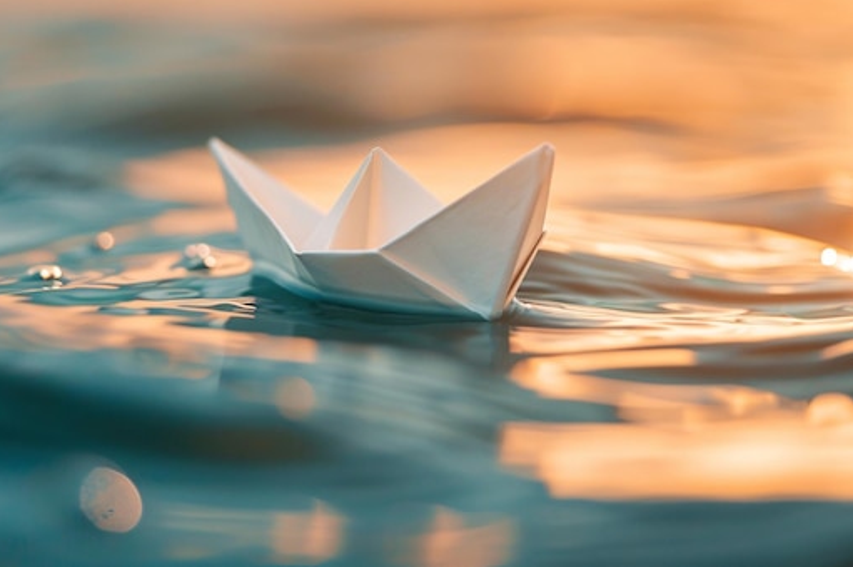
| the paper boat at pixel (x=394, y=235) distance from lens (millimetres) | 780 |
